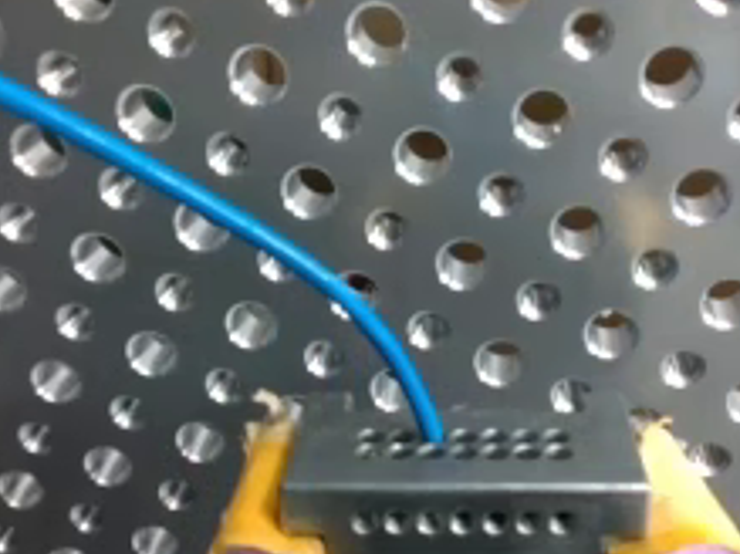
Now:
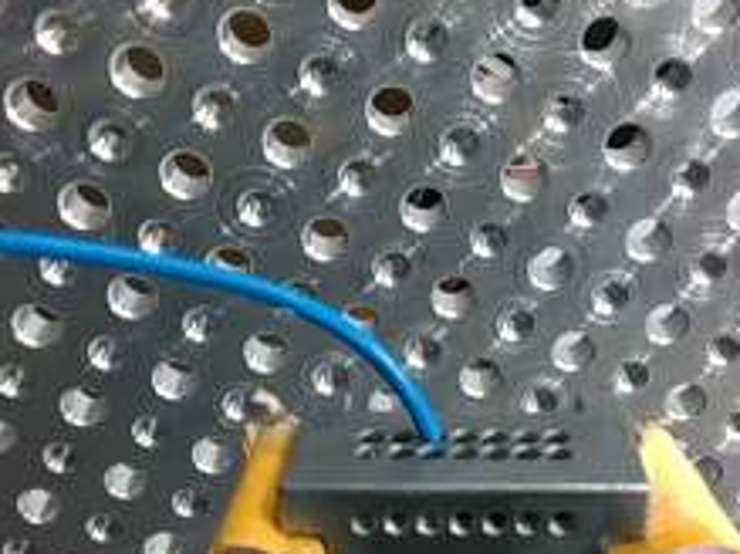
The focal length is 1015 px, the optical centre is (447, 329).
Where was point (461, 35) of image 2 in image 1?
out of view
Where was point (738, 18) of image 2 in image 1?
out of view
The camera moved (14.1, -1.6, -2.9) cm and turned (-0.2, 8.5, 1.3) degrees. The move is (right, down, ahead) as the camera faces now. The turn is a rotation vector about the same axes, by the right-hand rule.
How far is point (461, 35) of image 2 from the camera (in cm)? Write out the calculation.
Same point in image 1: out of view, so can't triangulate
Depth ≈ 17.9 cm
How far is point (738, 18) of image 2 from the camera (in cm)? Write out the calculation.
Same point in image 1: out of view, so can't triangulate
Depth ≈ 18.1 cm
